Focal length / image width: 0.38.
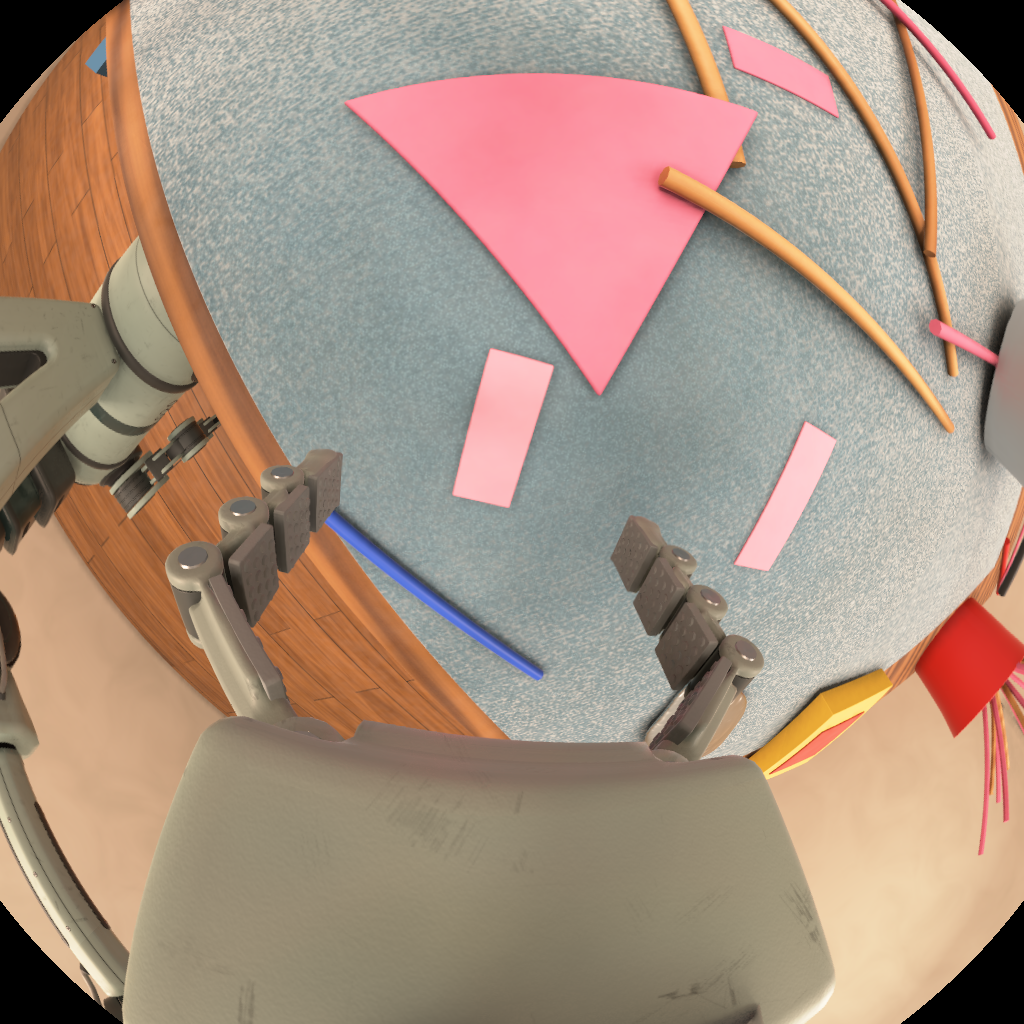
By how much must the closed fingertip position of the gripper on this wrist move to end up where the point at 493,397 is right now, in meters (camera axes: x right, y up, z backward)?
(-0.001, 0.068, -0.077)

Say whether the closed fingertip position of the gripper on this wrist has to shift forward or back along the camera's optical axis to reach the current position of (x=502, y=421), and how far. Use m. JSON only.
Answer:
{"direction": "forward", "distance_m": 0.085}

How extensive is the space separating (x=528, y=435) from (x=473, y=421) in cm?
3.5

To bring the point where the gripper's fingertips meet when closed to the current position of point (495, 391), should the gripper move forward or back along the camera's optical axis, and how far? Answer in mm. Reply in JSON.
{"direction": "forward", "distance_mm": 76}

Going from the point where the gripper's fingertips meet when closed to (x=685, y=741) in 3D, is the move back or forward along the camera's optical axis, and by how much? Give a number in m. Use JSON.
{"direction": "back", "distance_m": 0.082}

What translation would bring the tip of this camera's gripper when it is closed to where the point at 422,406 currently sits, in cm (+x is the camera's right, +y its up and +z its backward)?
(-4.5, 6.4, -8.0)

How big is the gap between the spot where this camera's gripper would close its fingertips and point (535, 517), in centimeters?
12.6

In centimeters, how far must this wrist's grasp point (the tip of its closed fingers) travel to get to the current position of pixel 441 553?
14.3

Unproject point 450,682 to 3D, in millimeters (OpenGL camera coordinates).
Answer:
(-65, -182, -382)

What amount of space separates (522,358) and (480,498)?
9.6 centimetres

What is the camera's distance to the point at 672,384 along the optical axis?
9.04 inches

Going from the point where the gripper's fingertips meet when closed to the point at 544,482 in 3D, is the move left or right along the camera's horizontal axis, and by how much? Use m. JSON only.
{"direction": "right", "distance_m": 0.032}

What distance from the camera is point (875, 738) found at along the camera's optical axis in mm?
1264

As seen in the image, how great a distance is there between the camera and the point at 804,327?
0.207m

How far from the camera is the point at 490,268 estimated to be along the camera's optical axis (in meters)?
0.191

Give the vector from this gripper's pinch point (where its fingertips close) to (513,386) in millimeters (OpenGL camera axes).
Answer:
(11, 74, -75)

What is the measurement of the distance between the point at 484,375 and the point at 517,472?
0.219 ft

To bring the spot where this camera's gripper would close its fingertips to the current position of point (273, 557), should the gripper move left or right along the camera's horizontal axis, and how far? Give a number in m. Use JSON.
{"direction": "left", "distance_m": 0.053}

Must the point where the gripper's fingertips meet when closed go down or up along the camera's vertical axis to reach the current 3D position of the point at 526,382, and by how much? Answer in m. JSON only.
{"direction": "up", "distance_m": 0.077}

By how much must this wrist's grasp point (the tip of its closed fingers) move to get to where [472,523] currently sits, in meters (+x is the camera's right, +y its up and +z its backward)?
(-0.018, -0.009, -0.122)
